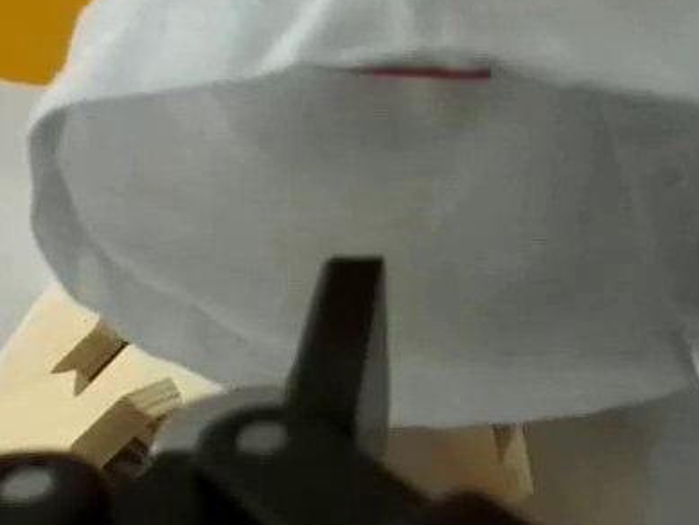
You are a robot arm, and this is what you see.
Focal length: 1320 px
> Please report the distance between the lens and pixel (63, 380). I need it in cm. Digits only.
35.3
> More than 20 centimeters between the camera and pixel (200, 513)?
no
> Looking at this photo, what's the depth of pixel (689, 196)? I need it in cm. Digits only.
20.9
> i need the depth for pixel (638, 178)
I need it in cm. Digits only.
21.1
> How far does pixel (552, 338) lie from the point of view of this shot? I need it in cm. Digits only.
21.7
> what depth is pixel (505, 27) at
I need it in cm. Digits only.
14.6
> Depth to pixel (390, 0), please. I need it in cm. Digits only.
14.4
